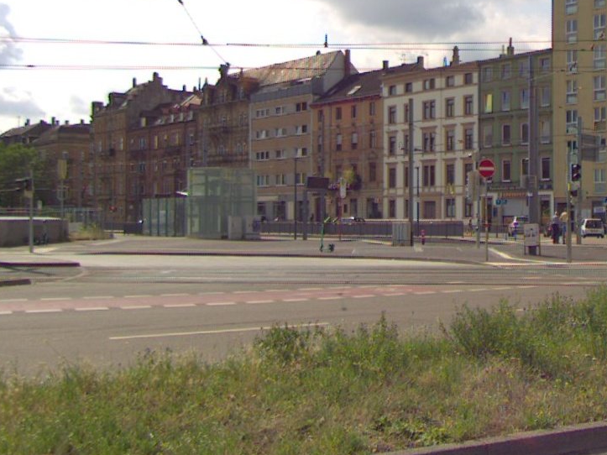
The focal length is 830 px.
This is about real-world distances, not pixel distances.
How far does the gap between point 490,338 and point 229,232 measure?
43.3m

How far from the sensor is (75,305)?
42.8 ft

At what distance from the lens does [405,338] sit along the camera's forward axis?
833cm

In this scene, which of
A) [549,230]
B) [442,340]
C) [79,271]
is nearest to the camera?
[442,340]

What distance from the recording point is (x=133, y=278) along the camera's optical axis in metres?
18.4

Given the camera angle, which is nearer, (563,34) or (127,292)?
(127,292)

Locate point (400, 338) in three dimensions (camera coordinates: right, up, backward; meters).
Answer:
(1.00, -1.07, -8.30)

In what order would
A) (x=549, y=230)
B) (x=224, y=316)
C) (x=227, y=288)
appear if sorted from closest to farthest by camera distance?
(x=224, y=316), (x=227, y=288), (x=549, y=230)

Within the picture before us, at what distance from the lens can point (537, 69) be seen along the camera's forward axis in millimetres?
76972

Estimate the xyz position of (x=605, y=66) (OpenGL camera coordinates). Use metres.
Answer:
(27.10, 13.84, -71.01)

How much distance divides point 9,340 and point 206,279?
8.47 m

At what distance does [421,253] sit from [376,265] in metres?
7.05

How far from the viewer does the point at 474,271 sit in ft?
65.5

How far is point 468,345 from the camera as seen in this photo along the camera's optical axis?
801 centimetres

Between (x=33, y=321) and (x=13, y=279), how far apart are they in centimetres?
718

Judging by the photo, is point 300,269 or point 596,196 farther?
point 596,196

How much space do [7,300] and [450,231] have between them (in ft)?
131

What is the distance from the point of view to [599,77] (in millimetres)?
71352

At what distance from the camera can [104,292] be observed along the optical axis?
14958 mm

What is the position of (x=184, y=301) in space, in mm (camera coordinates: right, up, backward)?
(-1845, -1135, -13572)

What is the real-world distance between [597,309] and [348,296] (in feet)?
22.9

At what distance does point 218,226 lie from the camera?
5082cm

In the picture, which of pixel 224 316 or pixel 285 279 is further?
pixel 285 279
